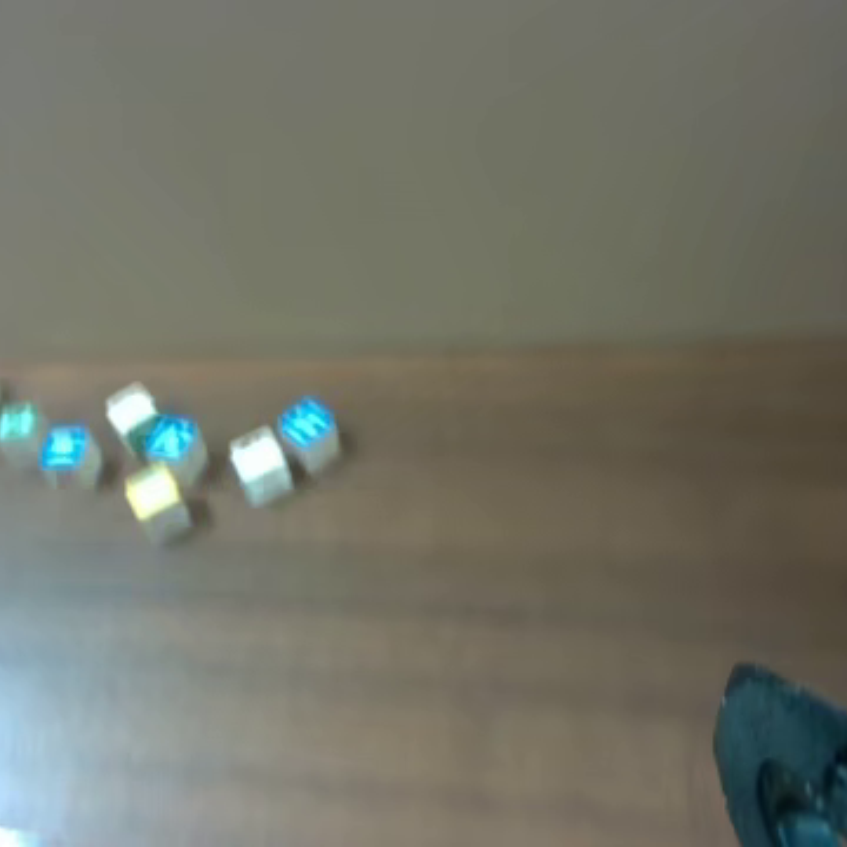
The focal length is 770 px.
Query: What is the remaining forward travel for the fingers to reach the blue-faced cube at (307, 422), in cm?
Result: Approx. 40.6 cm.
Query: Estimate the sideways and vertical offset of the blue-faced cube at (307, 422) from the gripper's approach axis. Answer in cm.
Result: Left by 3.2 cm / down by 14.7 cm.
